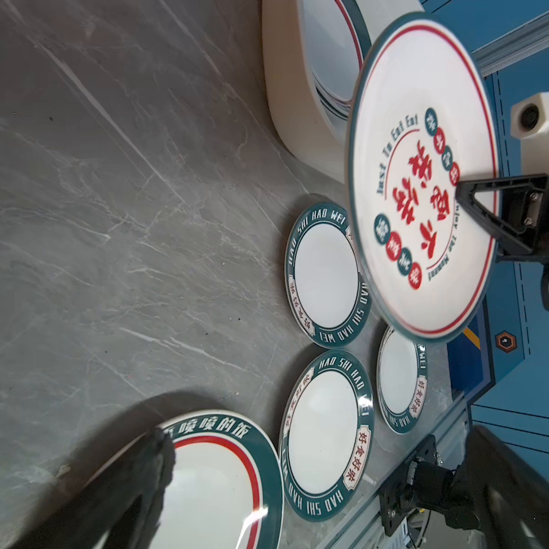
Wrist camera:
| TCP delta to the big white plate @ (408,190) (millimetres; positive means left and down and forward) | [-63, -40, 145] |
